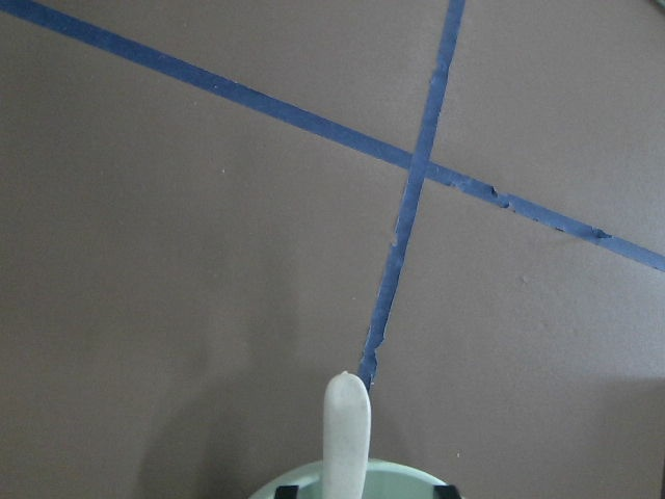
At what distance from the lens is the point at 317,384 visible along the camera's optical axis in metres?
0.240

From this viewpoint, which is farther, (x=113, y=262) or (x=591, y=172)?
(x=591, y=172)

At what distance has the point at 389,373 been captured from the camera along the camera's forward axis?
9.90 inches

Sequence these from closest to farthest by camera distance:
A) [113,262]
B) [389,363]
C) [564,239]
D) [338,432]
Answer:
[338,432] → [113,262] → [389,363] → [564,239]

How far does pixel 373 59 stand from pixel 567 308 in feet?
0.602

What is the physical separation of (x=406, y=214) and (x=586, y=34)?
17.9 cm

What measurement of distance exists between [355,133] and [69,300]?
160 millimetres

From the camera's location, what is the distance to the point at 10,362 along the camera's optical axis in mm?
203

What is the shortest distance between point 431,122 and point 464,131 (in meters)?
0.021

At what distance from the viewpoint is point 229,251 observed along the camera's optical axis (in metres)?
0.234

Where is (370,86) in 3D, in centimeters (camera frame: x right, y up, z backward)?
(2.0, 9.0, -26.3)

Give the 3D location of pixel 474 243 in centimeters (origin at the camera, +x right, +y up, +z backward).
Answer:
(8.0, 0.5, -27.3)

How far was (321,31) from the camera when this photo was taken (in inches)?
10.16

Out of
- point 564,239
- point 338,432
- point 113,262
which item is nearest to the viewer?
point 338,432

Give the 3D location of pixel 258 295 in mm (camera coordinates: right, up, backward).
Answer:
(-36, -21, -236)

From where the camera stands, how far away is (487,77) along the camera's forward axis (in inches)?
11.25

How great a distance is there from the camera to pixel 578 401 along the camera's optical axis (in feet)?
0.932

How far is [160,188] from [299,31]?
0.363 feet

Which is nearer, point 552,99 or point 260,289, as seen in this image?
point 260,289

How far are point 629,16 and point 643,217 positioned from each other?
0.452ft

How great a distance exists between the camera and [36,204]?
0.695 ft

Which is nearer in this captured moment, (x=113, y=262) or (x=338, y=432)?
(x=338, y=432)

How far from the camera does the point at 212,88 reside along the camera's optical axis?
0.782 ft
